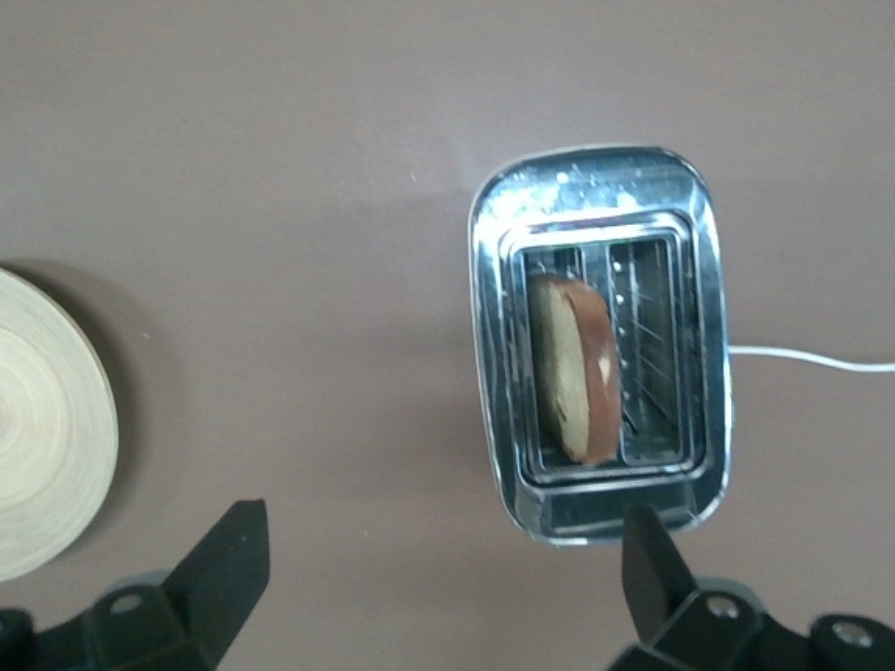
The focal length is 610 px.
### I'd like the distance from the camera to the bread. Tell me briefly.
It's 33 centimeters away.

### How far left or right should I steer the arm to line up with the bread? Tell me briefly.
Just about 6 centimeters to the right.

